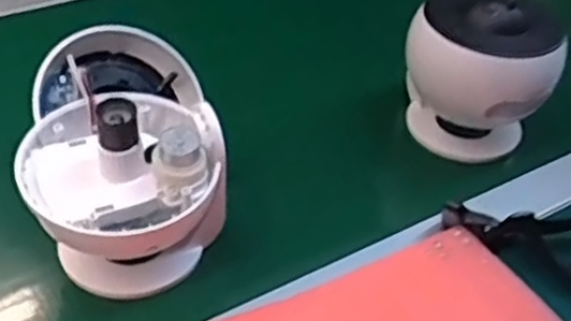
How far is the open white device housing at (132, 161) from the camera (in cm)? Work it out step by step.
Opposite edges: (115, 24), (115, 300)
True span ≈ 18.8 cm
Span in the image = 300 - 24 = 276 px
Focal length ≈ 760 px
Depth = focal length × true span / span in the image = 760 × 18.8 / 276 = 51.8 cm
